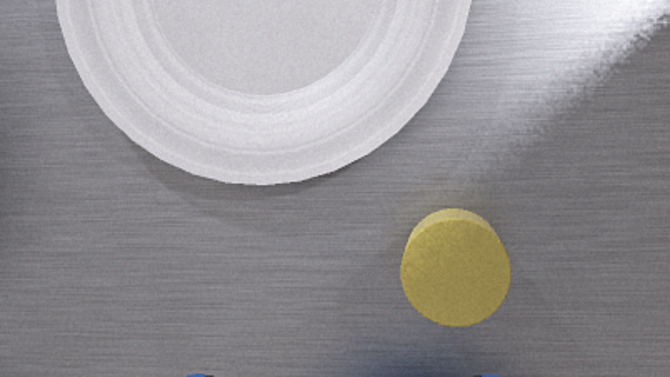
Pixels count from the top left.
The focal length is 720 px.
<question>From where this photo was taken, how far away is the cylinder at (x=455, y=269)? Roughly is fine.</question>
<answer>30 cm</answer>
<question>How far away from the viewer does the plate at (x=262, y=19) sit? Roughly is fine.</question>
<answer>35 cm</answer>
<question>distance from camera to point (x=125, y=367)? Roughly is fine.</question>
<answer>38 cm</answer>
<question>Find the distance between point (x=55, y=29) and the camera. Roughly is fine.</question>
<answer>37 cm</answer>
